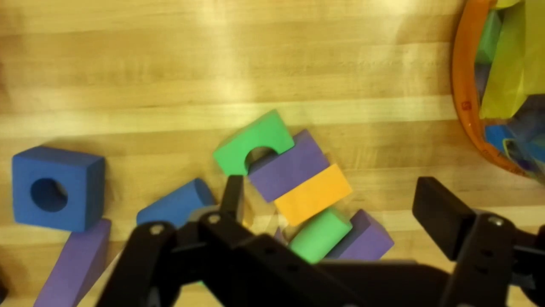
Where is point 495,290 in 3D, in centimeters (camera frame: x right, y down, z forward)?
(5.4, 3.3, 7.6)

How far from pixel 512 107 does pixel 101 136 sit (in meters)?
0.404

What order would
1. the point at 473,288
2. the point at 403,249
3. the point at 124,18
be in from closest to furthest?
the point at 473,288 → the point at 124,18 → the point at 403,249

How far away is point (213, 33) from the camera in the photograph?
0.316 metres

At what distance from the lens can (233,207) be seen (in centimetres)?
12.4

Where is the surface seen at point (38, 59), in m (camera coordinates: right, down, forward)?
(-0.242, -0.097, 0.323)

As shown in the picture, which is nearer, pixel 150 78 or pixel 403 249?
pixel 150 78

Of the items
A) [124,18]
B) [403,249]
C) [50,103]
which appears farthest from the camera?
[403,249]

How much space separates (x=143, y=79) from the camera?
329 millimetres

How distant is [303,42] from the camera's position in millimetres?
318

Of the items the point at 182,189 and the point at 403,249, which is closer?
the point at 182,189

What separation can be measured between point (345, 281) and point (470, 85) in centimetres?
29.2

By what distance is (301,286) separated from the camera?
7.6cm

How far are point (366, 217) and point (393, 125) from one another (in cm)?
10.6

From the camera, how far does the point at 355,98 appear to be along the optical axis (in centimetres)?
33.4

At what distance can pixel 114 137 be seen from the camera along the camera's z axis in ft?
1.136

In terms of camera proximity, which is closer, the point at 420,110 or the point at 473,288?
the point at 473,288

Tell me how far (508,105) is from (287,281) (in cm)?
29.2

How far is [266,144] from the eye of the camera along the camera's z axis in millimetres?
307

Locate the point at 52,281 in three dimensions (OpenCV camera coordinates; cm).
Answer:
(-23.6, 13.7, 33.5)

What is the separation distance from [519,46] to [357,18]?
0.141 metres

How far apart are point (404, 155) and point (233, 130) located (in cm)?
19.4

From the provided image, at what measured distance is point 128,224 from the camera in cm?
37.6
